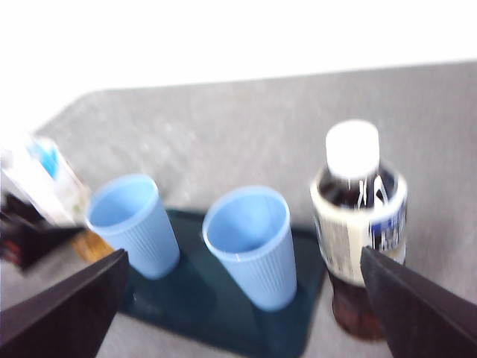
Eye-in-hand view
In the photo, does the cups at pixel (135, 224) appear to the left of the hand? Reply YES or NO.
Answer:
YES.
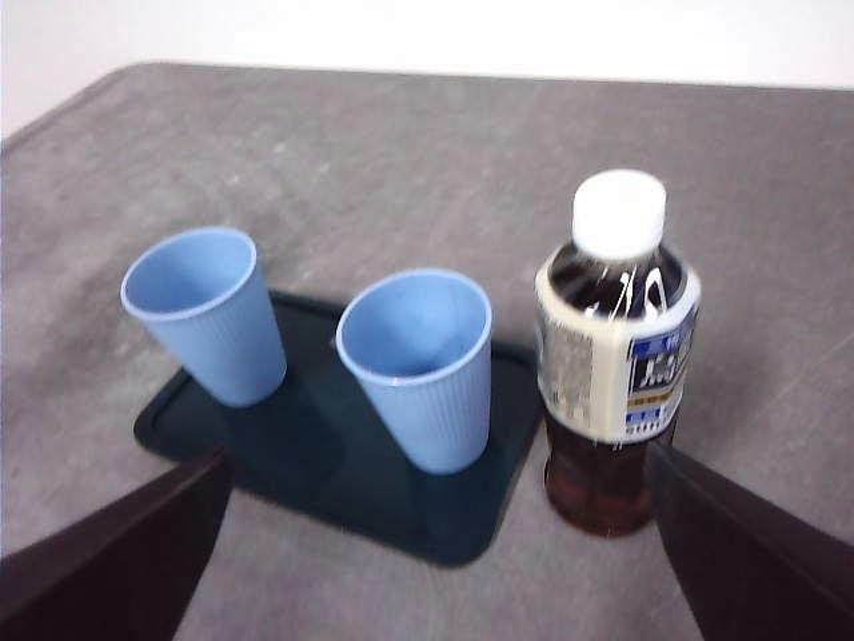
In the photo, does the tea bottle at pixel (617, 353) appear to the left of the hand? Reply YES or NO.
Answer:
NO.
